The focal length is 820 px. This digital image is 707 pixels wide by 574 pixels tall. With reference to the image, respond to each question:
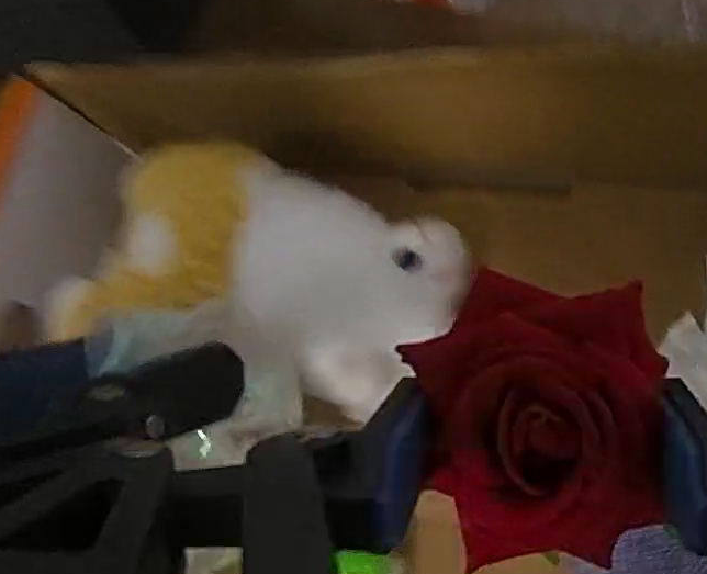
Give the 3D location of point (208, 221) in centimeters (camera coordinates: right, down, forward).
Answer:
(-4.5, -1.9, 24.7)

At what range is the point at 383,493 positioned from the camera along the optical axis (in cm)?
9.8

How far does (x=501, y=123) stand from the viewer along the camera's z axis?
23.5cm

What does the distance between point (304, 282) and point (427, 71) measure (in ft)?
0.224

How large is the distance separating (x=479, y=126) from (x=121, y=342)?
0.122 meters

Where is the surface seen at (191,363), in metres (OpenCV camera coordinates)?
(-0.037, 0.018, 0.185)

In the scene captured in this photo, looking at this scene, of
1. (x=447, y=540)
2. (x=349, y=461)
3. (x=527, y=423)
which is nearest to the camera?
(x=349, y=461)

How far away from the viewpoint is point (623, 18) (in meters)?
0.240

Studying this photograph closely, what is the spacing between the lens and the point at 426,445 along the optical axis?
127 millimetres

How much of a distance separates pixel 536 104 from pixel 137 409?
0.441 ft

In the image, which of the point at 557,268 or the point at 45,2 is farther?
the point at 45,2

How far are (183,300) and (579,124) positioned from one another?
5.08 inches

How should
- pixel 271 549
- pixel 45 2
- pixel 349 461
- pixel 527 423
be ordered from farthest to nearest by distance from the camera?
pixel 45 2
pixel 527 423
pixel 349 461
pixel 271 549

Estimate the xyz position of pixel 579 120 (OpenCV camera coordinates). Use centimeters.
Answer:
(6.3, -4.7, 22.2)

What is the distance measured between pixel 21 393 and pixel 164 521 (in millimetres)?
109

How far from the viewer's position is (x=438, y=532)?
240 mm

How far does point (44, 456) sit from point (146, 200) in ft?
0.442

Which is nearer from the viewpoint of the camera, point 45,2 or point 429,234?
point 429,234

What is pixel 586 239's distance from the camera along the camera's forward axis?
25.0 cm

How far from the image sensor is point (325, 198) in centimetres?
24.3

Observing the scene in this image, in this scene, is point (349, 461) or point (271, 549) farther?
point (349, 461)

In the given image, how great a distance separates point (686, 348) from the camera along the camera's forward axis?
195 millimetres

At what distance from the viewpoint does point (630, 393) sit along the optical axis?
0.123 meters
